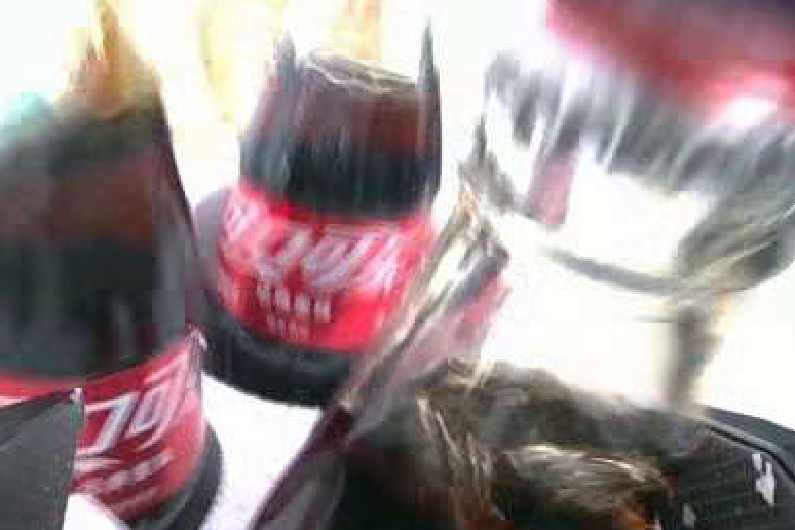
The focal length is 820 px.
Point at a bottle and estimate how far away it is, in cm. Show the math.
Location: (317, 241)
Edges: (257, 104), (436, 171)
Size in pixels = sqrt((436 - 257)**2 + (171 - 104)**2) = 191 px
Actual size ~ 4.8 cm
Depth = focal length * actual size / size in pixels = 820 * 4.8 / 191 = 20.6 cm
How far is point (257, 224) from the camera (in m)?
0.206
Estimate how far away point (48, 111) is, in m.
0.123
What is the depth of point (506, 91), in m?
0.072
